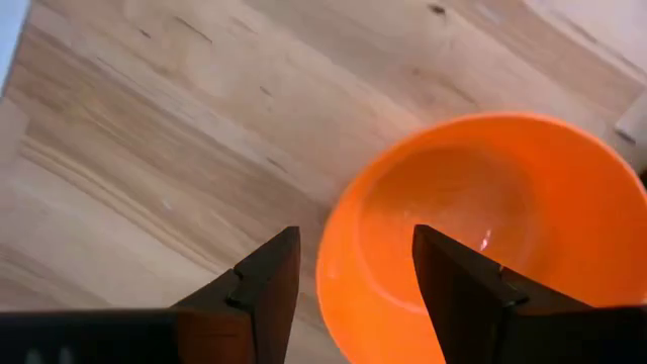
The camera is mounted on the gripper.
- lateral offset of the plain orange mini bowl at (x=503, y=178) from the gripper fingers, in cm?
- Right: 7.0 cm.
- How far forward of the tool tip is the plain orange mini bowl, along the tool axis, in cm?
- About 4.6 cm.
